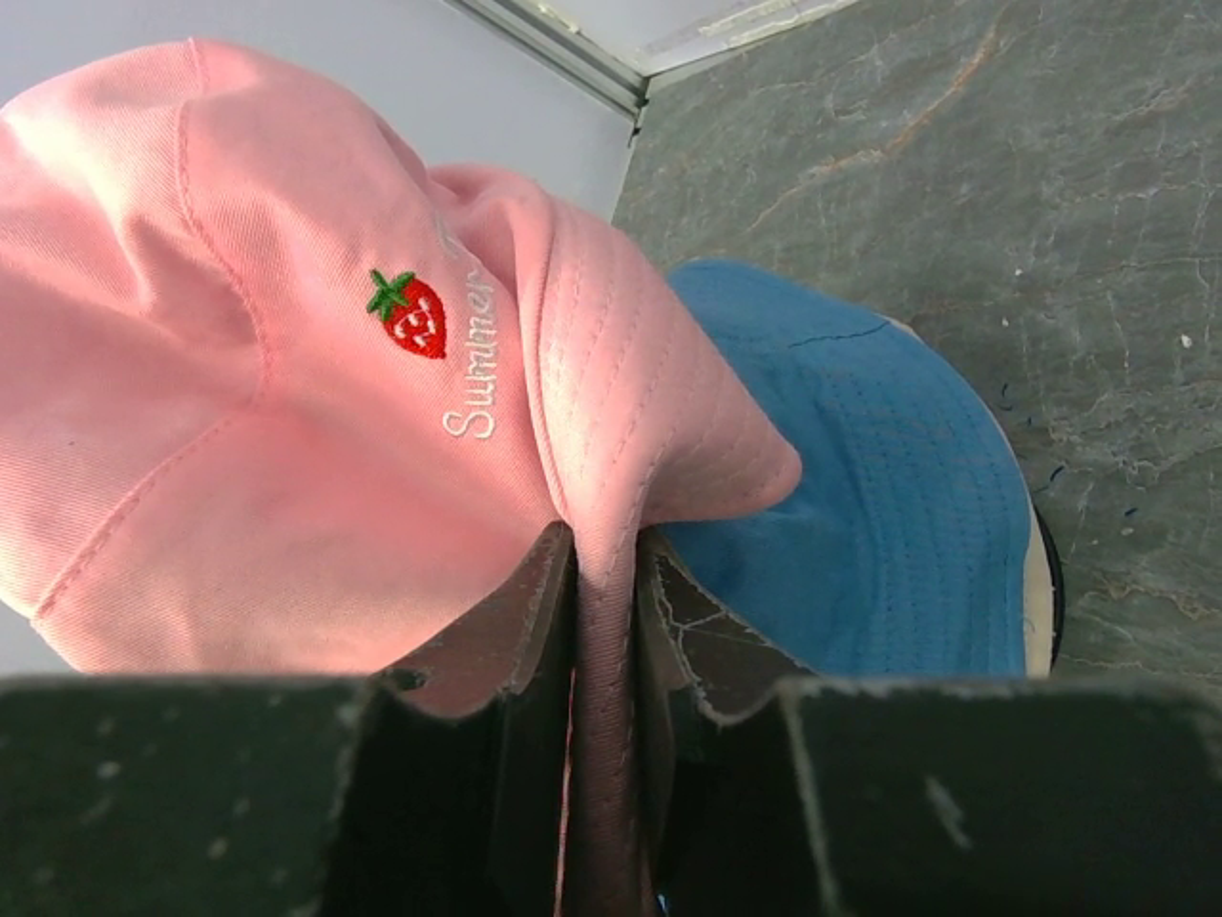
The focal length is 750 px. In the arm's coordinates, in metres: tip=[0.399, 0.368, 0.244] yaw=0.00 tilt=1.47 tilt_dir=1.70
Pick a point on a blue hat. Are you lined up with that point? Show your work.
Blue hat: pixel (902, 564)
Going straight down, the gripper lands at: (851, 621)
Offset right in the image ≈ 0.008 m
Offset up in the image ≈ 0.017 m
Image right, in the arm's axes = (cos(yaw), sin(yaw)) = (cos(0.00), sin(0.00)) = (1.000, 0.000)
Image up, in the arm's axes = (-sin(yaw), cos(yaw)) = (0.000, 1.000)
Move = offset right * image right + offset up * image up = 0.008 * (1.000, 0.000) + 0.017 * (0.000, 1.000) = (0.008, 0.017) m
New position = tip + move = (0.399, 0.368) + (0.008, 0.017) = (0.407, 0.385) m
Distance to move = sqrt(0.008^2 + 0.017^2) = 0.019 m
Lined up (within 0.02 m)? 0.019 < 0.02, so yes
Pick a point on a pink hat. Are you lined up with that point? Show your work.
Pink hat: pixel (316, 367)
Going straight down, the gripper lands at: (851, 621)
Offset right in the image ≈ -0.019 m
Offset up in the image ≈ 0.029 m
Image right, in the arm's axes = (cos(yaw), sin(yaw)) = (cos(0.00), sin(0.00)) = (1.000, 0.000)
Image up, in the arm's axes = (-sin(yaw), cos(yaw)) = (0.000, 1.000)
Move = offset right * image right + offset up * image up = -0.019 * (1.000, 0.000) + 0.029 * (0.000, 1.000) = (-0.019, 0.029) m
New position = tip + move = (0.399, 0.368) + (-0.019, 0.029) = (0.380, 0.397) m
Distance to move = sqrt((-0.019)^2 + 0.029^2) = 0.035 m
Lined up (within 0.02 m)? 0.035 >= 0.02, so no
